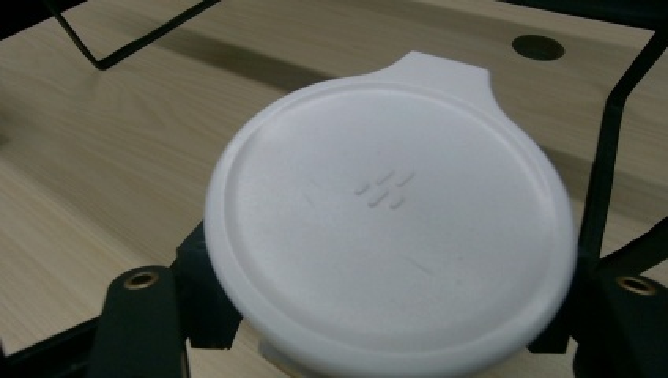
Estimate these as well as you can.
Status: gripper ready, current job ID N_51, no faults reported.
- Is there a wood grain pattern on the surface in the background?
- Yes, the surface in the background has a wood grain pattern.
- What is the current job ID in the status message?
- The current job ID is N_51.
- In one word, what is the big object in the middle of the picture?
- Lid
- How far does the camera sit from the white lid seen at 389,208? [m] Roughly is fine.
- Estimated at 0.07 m.
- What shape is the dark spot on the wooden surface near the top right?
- Round, like an oval
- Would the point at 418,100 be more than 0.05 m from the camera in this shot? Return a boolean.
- True
